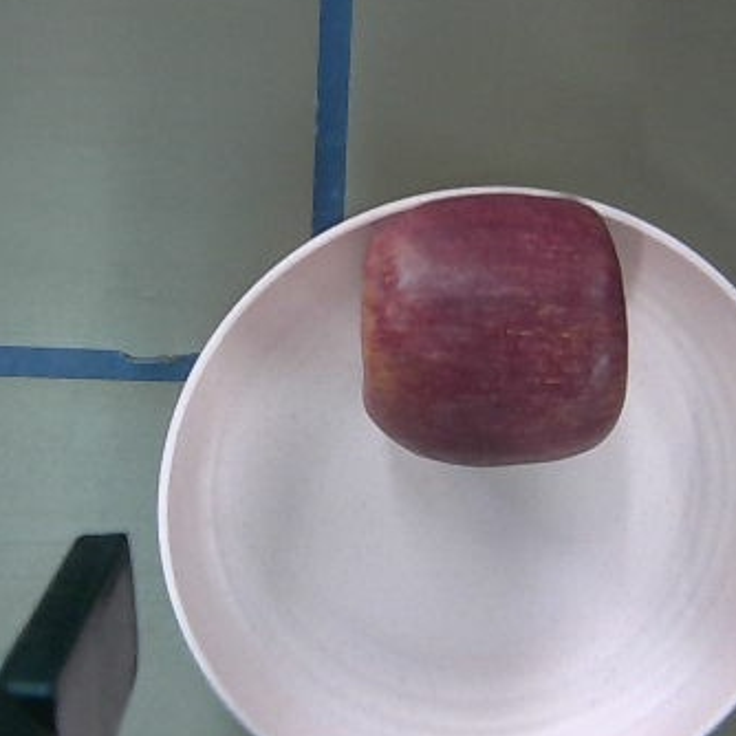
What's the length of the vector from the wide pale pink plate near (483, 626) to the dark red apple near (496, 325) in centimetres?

The 3D distance between the wide pale pink plate and the dark red apple comes to 13.5 cm.

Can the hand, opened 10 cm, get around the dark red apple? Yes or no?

yes

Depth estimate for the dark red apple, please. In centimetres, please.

Looking through the camera, the dark red apple is about 24.4 cm away.

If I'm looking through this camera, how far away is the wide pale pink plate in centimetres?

The distance between the lens and the wide pale pink plate is 33.5 cm.

